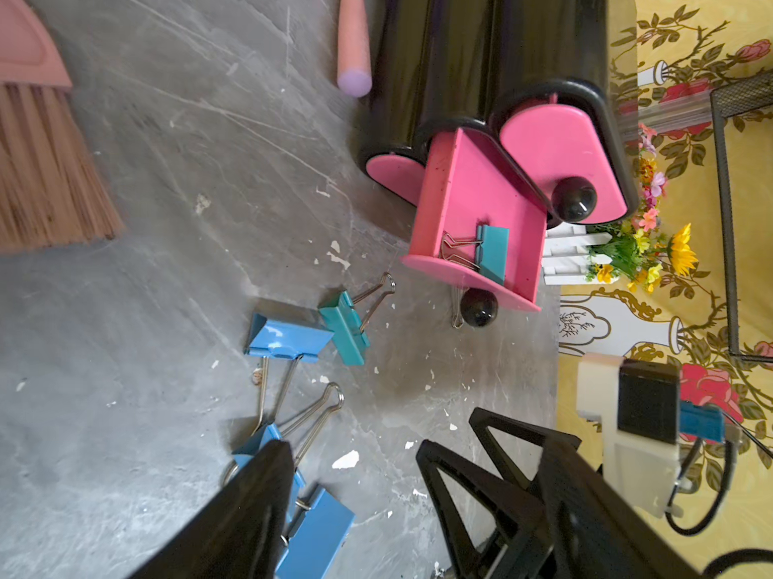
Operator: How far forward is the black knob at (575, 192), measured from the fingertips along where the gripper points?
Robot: 16.7 cm.
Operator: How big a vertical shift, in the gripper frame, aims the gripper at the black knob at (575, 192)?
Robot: Move 2.7 cm up.
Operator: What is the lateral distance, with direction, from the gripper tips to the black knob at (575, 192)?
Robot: Close to 11.4 cm to the right.
